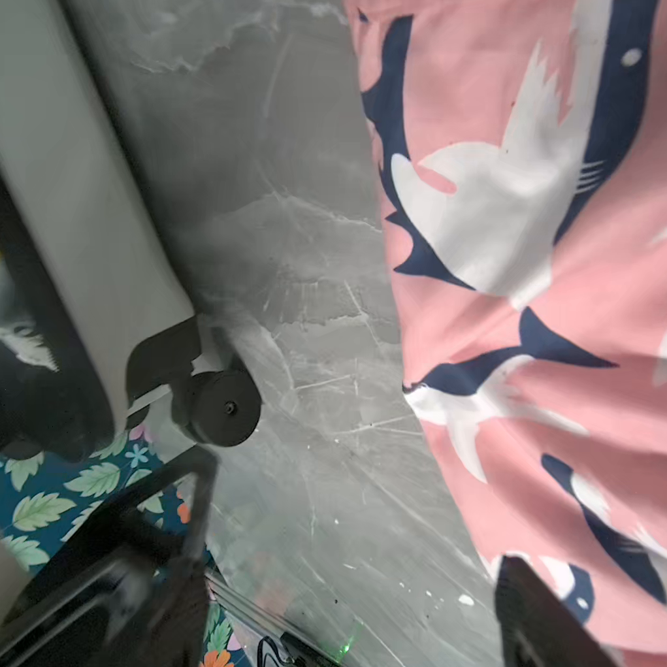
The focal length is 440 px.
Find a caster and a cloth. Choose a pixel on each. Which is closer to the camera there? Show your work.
Caster: at (215, 409), depth ≈ 34.5 cm
Cloth: at (660, 134), depth ≈ 12.0 cm
Compare the depths: 12.0 < 34.5
Closer: cloth
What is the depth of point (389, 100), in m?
0.166
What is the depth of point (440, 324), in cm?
18.9
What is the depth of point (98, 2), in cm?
29.0
